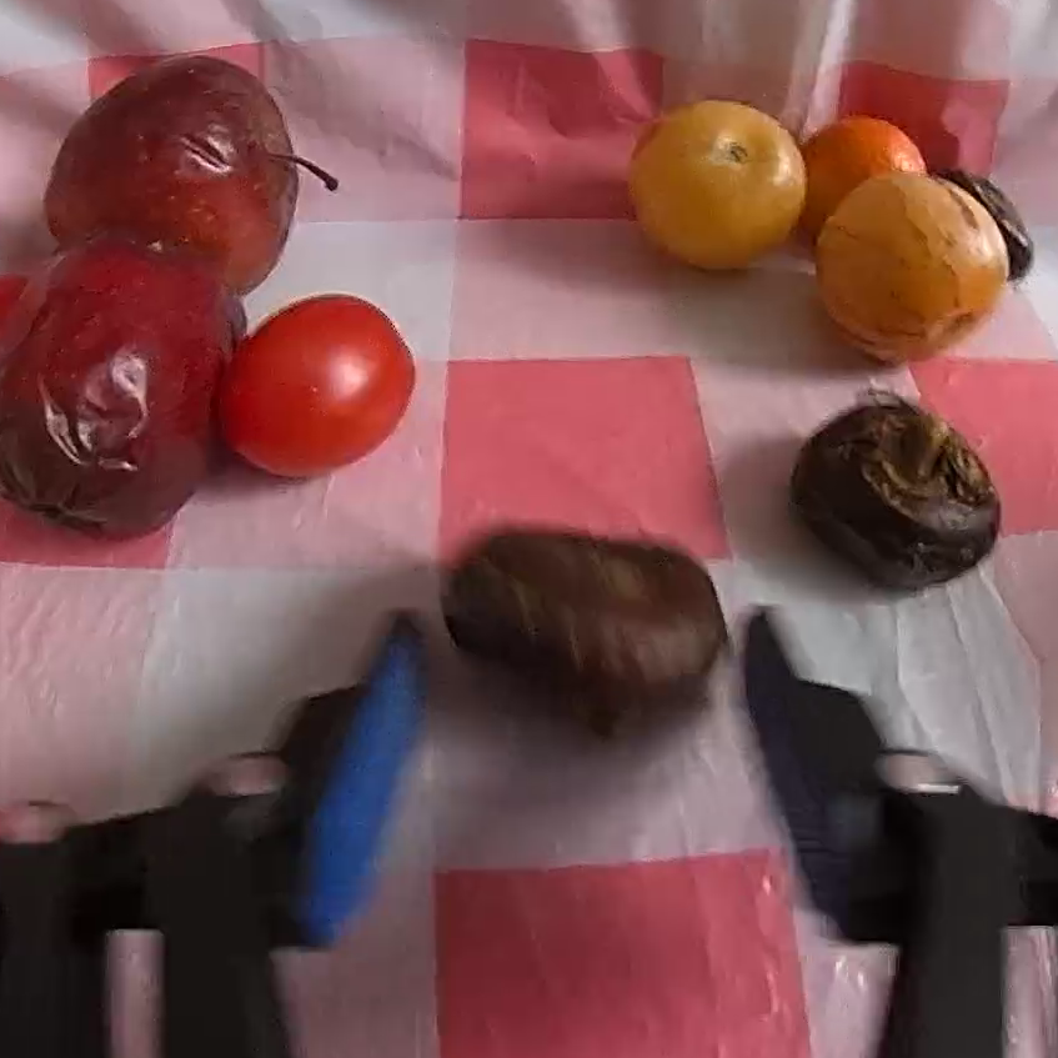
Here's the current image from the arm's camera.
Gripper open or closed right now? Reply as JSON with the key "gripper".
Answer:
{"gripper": "open"}
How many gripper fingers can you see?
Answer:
There are two gripper fingers in view.
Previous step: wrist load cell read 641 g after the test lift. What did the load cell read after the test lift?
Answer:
The load cell read 641 g after the test lift.
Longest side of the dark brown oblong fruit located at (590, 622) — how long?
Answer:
4.2 cm.
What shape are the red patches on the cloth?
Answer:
Roughly square
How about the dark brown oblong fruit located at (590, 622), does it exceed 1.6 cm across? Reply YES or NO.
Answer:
YES.
